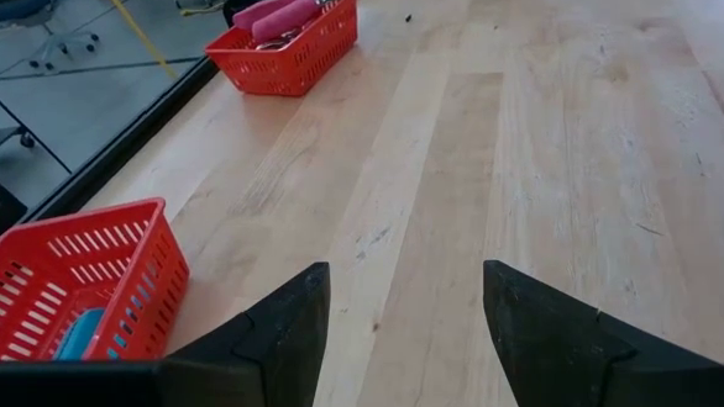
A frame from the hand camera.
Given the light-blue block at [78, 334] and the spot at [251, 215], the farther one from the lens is the spot at [251, 215].
